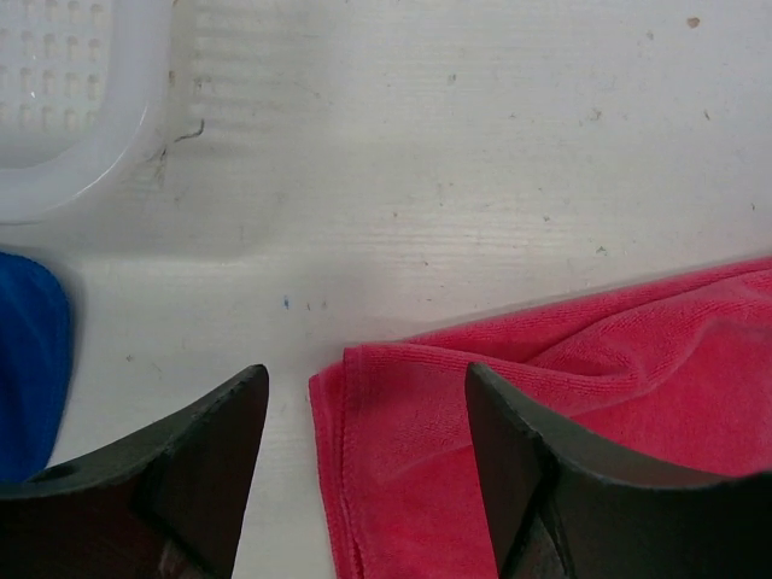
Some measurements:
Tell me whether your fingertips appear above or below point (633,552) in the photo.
Above
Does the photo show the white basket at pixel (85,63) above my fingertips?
Yes
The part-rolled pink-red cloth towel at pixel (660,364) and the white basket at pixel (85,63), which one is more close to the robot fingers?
The part-rolled pink-red cloth towel
